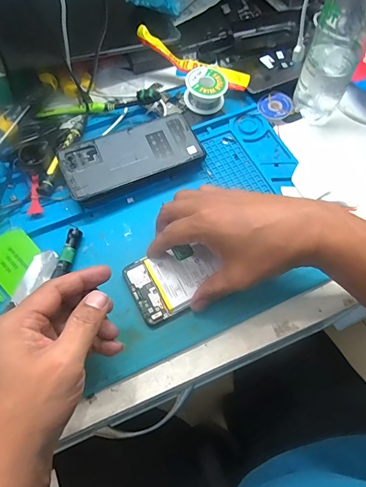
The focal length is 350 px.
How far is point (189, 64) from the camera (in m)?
0.456
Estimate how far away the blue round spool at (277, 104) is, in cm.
46.6
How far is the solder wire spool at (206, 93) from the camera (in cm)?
45.6
